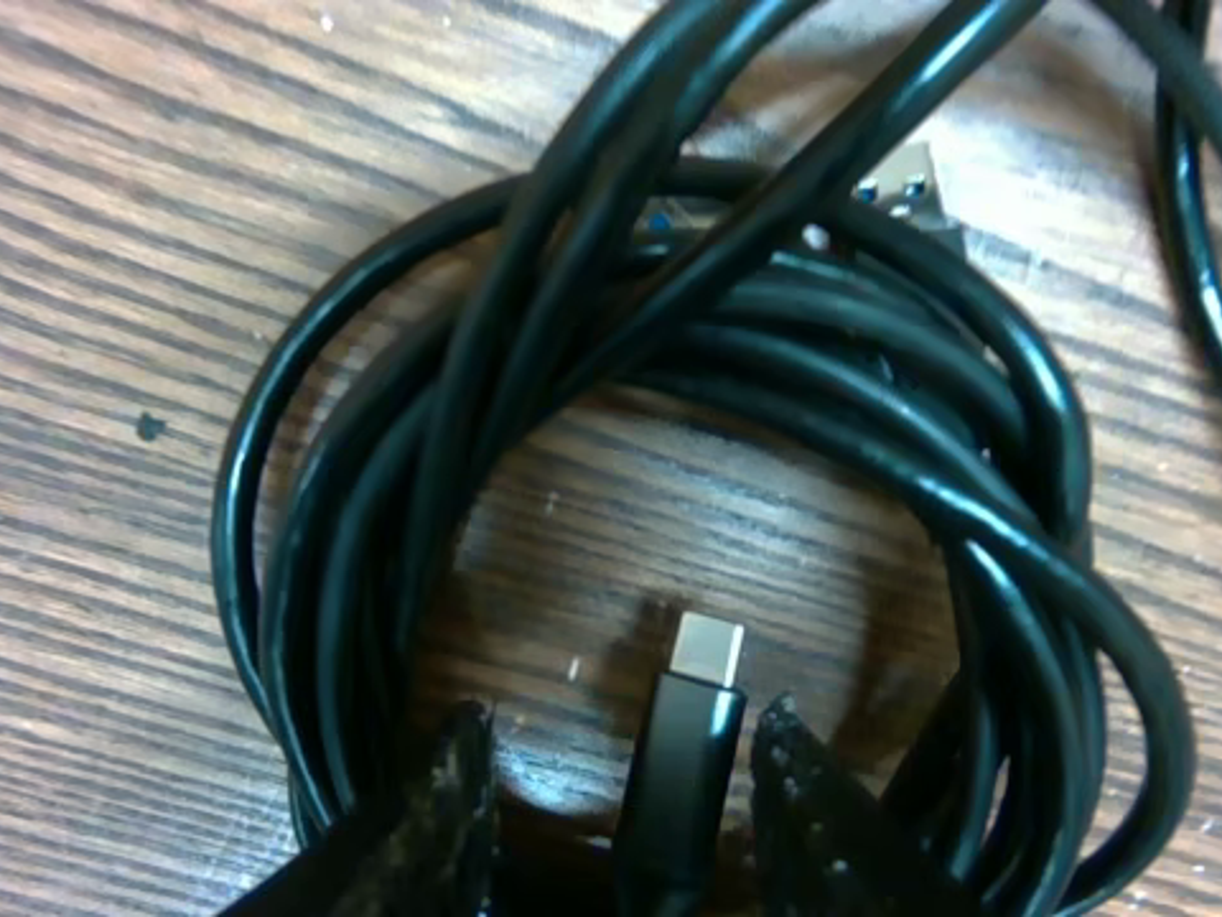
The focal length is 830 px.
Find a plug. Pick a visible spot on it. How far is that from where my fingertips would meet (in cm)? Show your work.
Where the fingertips would meet: pixel (627, 752), depth: about 9.5 cm
Plug: pixel (665, 844), depth: about 9.7 cm
Ahead = object depth - fingertip depth = 9.7 - 9.5 = 0.2 cm
Right of the fingertips: about 0.4 cm
Down from the fingertips: about 1.2 cm
Distance = sqrt(ahead^2 + right^2 + down^2) = sqrt(0.2^2 + 0.4^2 + 1.2^2) = 1.3 cm
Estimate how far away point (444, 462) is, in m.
0.09
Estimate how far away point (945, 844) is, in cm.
9.9
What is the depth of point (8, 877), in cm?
11.1
